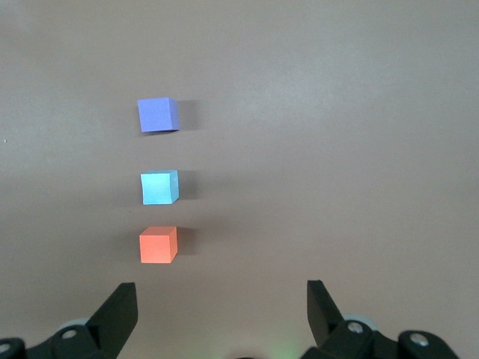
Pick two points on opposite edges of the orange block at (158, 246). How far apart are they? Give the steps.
Physical size ≈ 7.6 cm
Edge pixels: (158, 226), (158, 262)
Size in pixels = 262 - 226 = 36 px
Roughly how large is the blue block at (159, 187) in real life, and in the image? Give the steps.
Physical size ≈ 7.1 cm
Edge pixels: (142, 188), (178, 186)
Size in pixels = sqrt((178 - 142)^2 + (188 - 186)^2) = 36 px
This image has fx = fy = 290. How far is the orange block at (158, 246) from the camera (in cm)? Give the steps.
Depth = focal length * physical size / size in pixels = 290 * 7.6 / 36 = 61.2 cm
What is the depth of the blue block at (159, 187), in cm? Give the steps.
Depth = focal length * physical size / size in pixels = 290 * 7.1 / 36 = 57.2 cm
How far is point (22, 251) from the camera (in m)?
0.660
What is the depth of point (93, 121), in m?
0.607
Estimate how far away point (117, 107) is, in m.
0.601
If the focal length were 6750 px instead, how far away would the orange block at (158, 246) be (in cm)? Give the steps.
Depth = focal length * physical size / size in pixels = 6750 * 7.6 / 36 = 1425.0 cm
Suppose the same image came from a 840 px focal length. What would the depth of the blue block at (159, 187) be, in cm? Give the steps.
Depth = focal length * physical size / size in pixels = 840 * 7.1 / 36 = 165.7 cm
